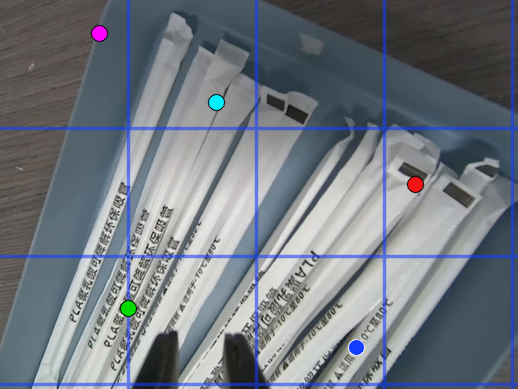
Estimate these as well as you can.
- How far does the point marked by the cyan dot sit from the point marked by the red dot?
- ~0.091 metres
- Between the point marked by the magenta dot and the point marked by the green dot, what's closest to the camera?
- The point marked by the magenta dot
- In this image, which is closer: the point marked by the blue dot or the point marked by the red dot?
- The point marked by the red dot
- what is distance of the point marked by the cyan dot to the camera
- ~0.154 metres
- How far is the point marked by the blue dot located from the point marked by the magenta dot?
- ~0.174 metres
